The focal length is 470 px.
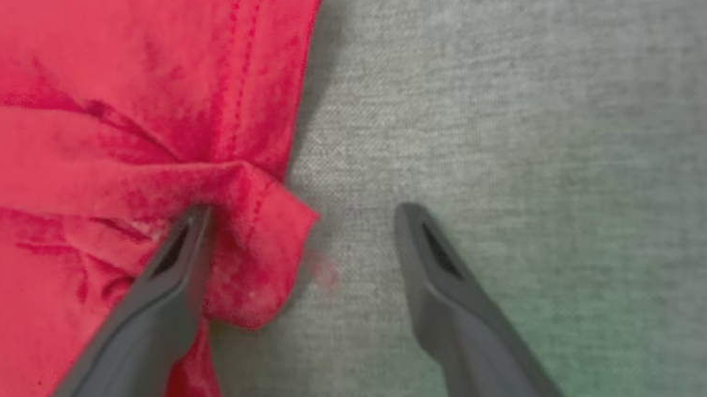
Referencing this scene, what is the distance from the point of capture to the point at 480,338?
7.6cm

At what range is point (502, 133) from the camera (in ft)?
0.319

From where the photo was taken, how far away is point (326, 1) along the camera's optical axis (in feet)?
0.340

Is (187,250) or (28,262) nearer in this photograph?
(187,250)

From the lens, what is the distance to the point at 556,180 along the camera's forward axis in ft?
0.312

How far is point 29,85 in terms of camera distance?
0.352 feet

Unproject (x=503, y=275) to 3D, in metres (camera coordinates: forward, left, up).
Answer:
(0.097, -0.030, -0.015)

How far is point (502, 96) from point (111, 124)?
8.6cm

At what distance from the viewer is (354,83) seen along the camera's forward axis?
0.102 metres

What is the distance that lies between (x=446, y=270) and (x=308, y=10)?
0.059m

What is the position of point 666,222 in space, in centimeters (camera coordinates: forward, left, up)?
(9.2, -5.8, -0.4)

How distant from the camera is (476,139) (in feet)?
0.322

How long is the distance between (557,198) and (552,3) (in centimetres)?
3.9

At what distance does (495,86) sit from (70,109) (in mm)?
99

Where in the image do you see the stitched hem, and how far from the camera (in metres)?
(253, 72), 0.096 metres

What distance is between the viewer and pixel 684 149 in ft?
0.301
